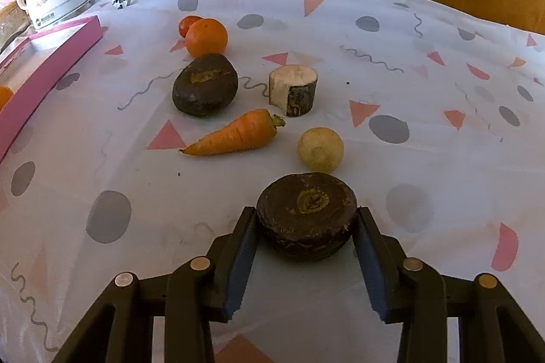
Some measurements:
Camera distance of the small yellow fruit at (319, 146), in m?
Somewhere near 0.138 meters.
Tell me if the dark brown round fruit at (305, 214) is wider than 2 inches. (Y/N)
N.
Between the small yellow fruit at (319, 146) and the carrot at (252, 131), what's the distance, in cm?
3.9 centimeters
